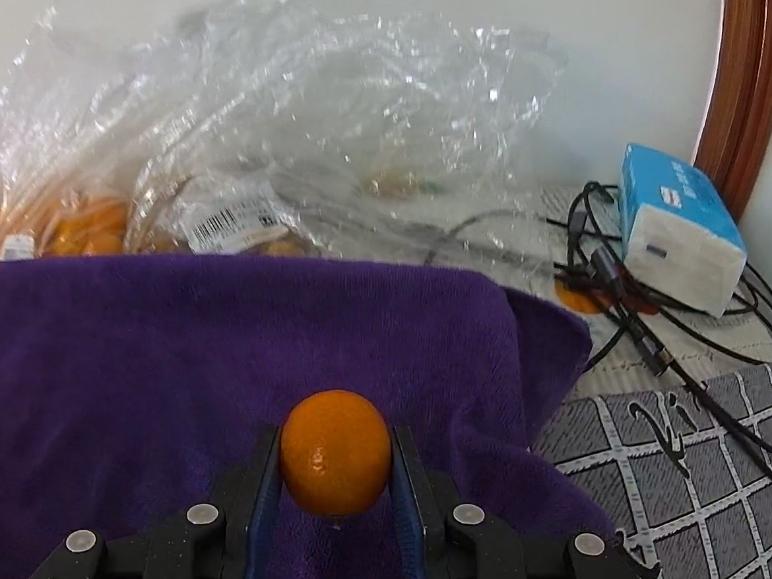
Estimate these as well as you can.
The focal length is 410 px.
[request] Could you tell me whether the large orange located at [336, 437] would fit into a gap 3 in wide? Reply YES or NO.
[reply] YES.
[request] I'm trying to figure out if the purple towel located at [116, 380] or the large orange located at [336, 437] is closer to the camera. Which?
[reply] large orange
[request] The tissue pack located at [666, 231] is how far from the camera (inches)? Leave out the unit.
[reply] 7.1
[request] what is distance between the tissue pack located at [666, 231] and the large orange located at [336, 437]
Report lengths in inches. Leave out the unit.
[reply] 9.1
